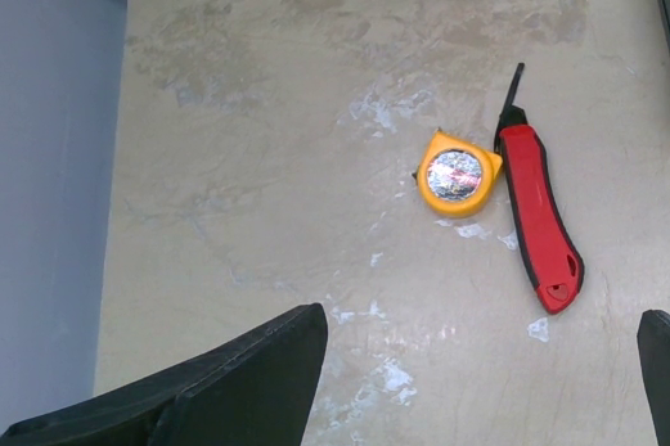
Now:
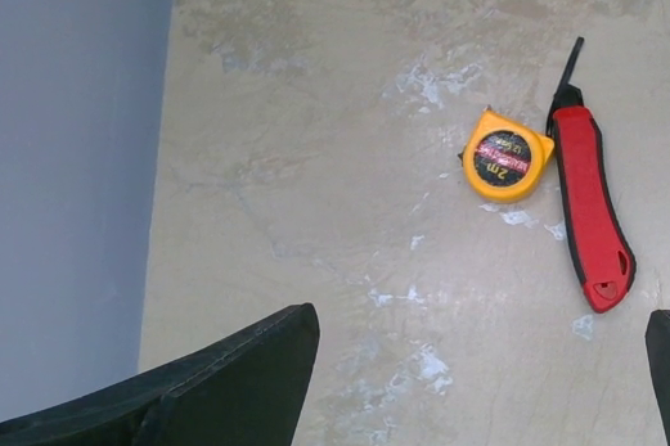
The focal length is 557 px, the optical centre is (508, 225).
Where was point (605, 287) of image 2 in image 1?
[556, 289]
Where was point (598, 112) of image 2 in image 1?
[541, 129]
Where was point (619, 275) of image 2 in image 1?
[569, 278]
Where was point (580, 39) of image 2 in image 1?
[521, 64]
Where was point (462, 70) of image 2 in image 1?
[412, 96]
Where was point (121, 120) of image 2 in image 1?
[73, 156]
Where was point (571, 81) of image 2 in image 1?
[515, 102]
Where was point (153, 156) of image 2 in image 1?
[107, 190]
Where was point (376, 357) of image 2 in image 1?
[340, 374]
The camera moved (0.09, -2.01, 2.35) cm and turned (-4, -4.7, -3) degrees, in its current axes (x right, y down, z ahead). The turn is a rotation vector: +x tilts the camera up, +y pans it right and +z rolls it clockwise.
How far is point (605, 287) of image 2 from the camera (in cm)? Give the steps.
In image 1: (556, 289)
Lens distortion: small
With the camera's turn undone = (556, 289) rotated by (4, 4.7, 3) degrees = (600, 254)
Shift in y = 254 - 287 = -33 px
Pixels from centre = 254 - 225 = 29 px
Depth = (focal length · move down - pixels from centre · move ahead) / shift = (557 · (-2.01) - 29 · 2.35) / (-33) = (-1119.57 - 68.15) / (-33) = -1187.72 / (-33) = 36.0 cm
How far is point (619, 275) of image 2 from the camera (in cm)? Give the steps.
In image 1: (569, 278)
Lens distortion: small
With the camera's turn undone = (569, 278) rotated by (4, 4.7, 3) degrees = (614, 244)
Shift in y = 244 - 275 = -31 px
Pixels from centre = 244 - 225 = 19 px
Depth = (focal length · move down - pixels from centre · move ahead) / shift = (557 · (-2.01) - 19 · 2.35) / (-31) = (-1119.57 - 44.65) / (-31) = -1164.22 / (-31) = 37.6 cm
